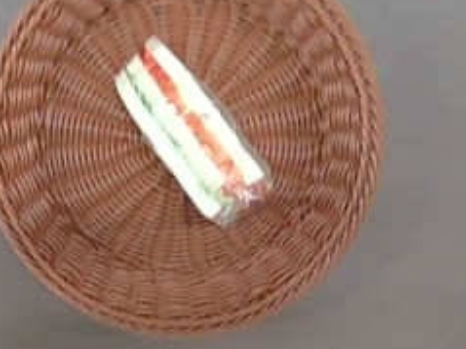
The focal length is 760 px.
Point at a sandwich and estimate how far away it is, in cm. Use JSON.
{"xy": [192, 131], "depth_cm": 51.0}
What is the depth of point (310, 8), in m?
0.523
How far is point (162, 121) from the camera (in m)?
0.525
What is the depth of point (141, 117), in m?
0.538
